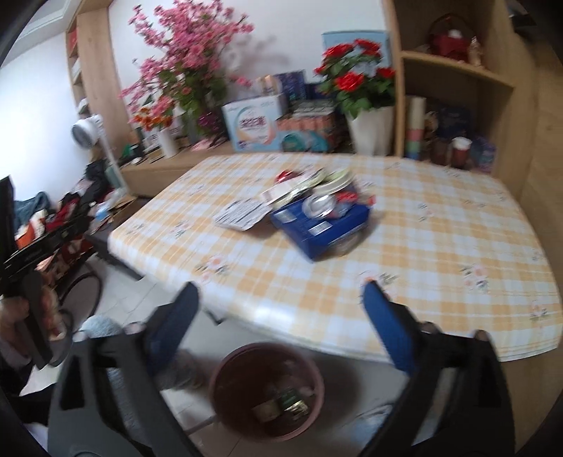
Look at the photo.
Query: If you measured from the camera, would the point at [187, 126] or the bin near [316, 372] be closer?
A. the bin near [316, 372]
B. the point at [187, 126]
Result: A
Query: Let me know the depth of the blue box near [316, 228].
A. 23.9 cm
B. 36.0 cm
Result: B
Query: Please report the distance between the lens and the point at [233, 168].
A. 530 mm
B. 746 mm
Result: B
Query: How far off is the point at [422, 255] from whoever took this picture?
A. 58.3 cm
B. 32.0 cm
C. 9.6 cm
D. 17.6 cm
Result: B
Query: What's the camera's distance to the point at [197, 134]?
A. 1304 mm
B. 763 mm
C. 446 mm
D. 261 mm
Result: A
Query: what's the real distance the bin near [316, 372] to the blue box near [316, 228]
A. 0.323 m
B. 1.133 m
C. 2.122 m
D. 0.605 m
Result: A
